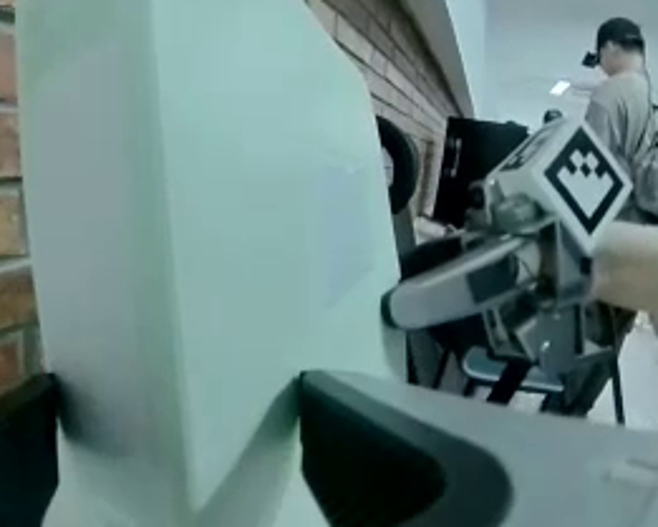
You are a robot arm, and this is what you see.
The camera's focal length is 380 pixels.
Length of the straight line joining the spot at (351, 44) and the spot at (187, 407) (cm)? Tell me briefly.
The Euclidean distance from the spot at (351, 44) to the spot at (187, 407) measures 77.5cm.
Length of the straight line joining the spot at (165, 180) and the spot at (429, 147) (cm)? Tell me briefly.
The Euclidean distance from the spot at (165, 180) to the spot at (429, 147) measures 192.9cm.
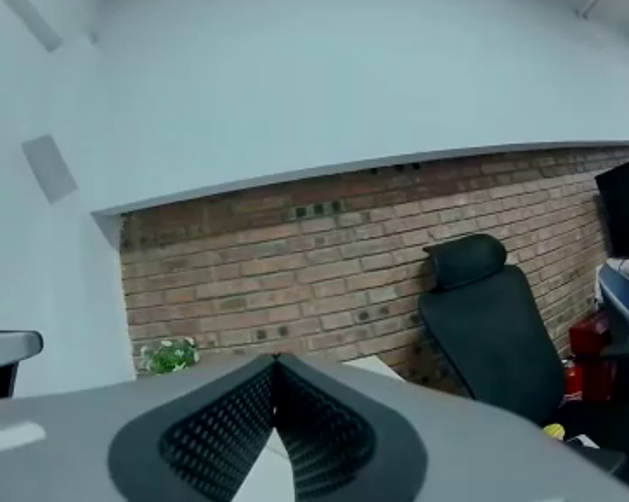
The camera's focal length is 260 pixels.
Length of the straight line joining the spot at (375, 315) and the spot at (373, 210) (cm)? Tell me briefly.
The Euclidean distance from the spot at (375, 315) to the spot at (373, 210) measures 38.7cm.
Length of the straight line joining the spot at (155, 125) and the spot at (255, 77) (cm)? Tell me briefly.
The Euclidean distance from the spot at (155, 125) to the spot at (255, 77) measures 42.2cm.
